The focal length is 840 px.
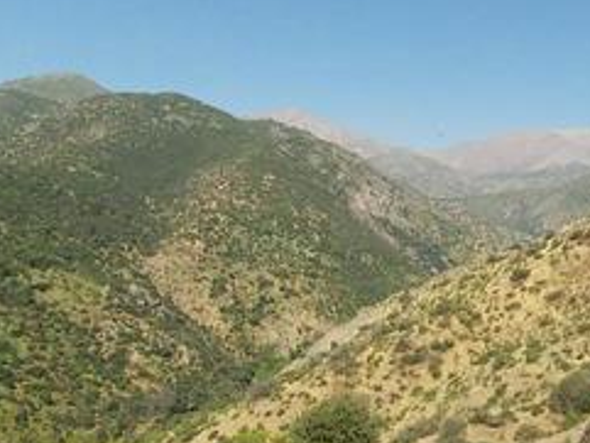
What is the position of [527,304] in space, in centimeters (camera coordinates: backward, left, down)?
(-5163, -1474, 534)

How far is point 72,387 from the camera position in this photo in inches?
3011

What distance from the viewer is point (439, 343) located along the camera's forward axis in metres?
51.9

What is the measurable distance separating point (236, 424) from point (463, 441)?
22.8 m

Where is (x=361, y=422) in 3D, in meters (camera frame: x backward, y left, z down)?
(-30.13, -2.54, 7.02)

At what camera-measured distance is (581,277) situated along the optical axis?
51.1m

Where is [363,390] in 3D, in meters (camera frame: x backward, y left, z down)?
(-51.17, -4.46, 10.05)

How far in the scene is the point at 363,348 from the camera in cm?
5862

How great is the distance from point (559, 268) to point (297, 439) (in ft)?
97.7

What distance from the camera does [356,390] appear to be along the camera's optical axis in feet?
170

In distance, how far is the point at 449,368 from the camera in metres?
49.0

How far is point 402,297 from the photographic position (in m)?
74.3

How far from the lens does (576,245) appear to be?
55474 millimetres

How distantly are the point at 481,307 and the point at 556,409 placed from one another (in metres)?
18.8

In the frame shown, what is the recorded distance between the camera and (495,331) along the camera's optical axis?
50.4 m
